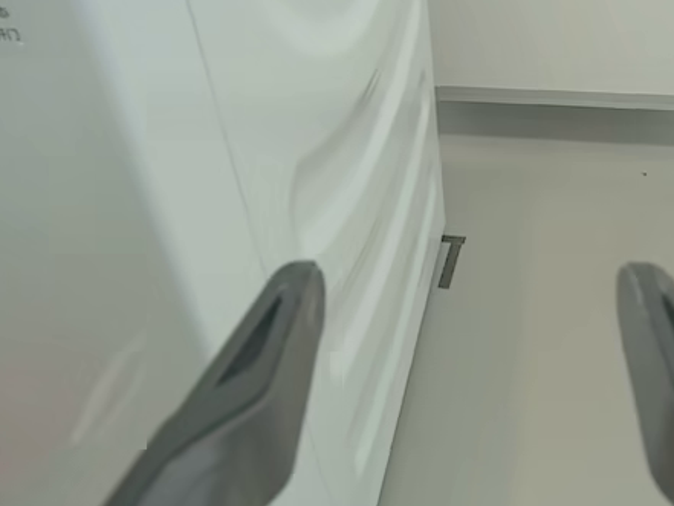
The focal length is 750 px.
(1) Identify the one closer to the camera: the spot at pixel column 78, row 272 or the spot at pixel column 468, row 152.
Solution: the spot at pixel column 78, row 272
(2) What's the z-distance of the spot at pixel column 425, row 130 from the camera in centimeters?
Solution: 67.9 cm
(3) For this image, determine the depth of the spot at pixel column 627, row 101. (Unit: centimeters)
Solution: 83.2 cm
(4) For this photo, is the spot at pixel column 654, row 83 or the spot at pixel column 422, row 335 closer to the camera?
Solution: the spot at pixel column 422, row 335
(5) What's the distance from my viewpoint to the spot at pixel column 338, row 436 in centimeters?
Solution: 44.0 cm
